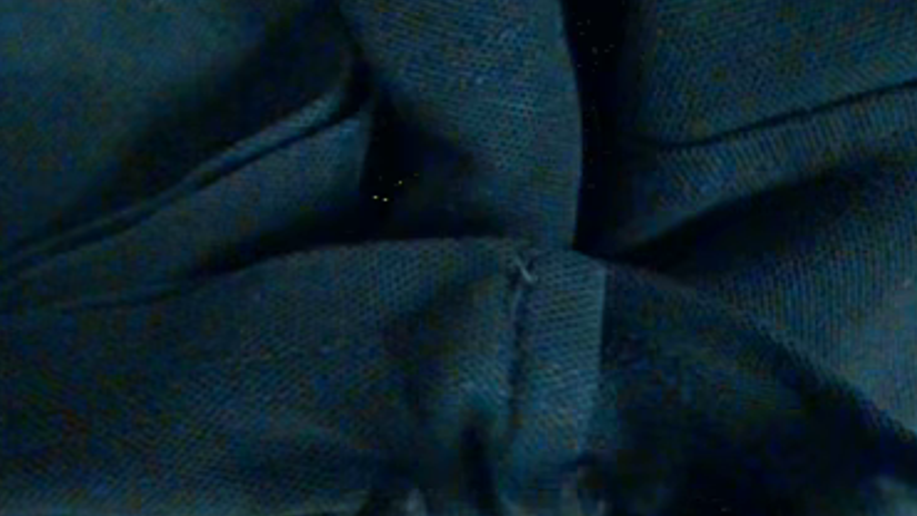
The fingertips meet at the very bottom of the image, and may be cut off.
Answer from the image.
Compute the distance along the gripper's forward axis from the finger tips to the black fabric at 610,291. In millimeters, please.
Approximately 18 mm

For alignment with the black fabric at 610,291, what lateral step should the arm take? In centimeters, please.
Right 1.5 cm

